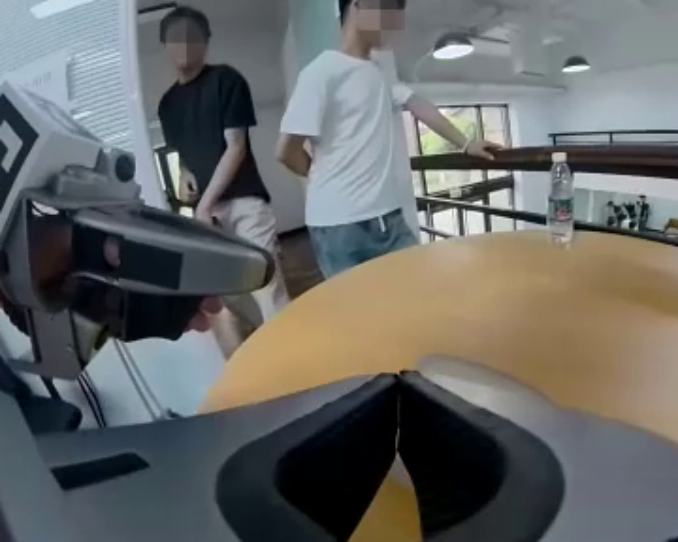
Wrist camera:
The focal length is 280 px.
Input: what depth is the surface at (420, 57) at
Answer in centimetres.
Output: About 356.6 centimetres
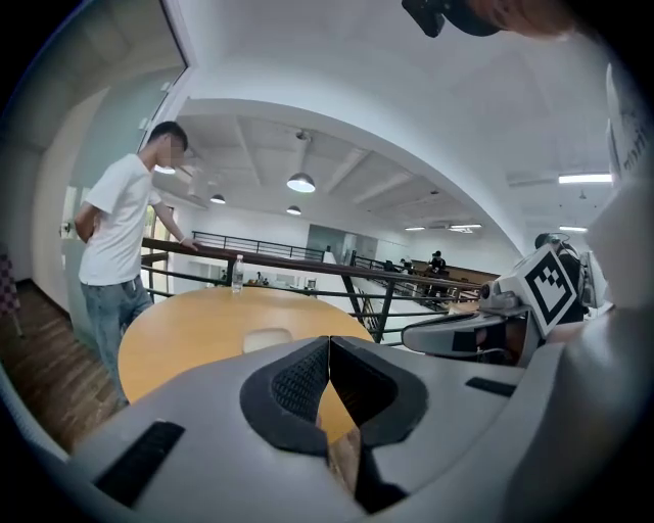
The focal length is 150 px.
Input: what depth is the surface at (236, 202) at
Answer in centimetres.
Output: About 539.8 centimetres
